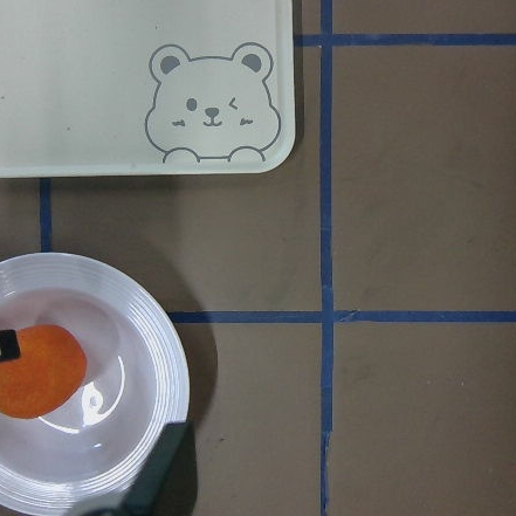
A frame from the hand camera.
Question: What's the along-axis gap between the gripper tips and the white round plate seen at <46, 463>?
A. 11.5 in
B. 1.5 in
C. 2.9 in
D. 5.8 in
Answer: A. 11.5 in

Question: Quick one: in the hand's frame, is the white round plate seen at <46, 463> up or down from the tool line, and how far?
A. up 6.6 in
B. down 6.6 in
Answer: B. down 6.6 in

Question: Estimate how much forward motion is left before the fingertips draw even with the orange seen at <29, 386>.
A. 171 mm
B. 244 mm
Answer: B. 244 mm

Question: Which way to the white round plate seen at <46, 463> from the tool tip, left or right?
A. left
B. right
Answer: A. left

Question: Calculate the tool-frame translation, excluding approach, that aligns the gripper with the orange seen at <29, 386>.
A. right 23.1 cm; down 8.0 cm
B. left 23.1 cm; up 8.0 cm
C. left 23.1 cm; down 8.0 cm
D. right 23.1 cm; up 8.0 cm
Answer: C. left 23.1 cm; down 8.0 cm

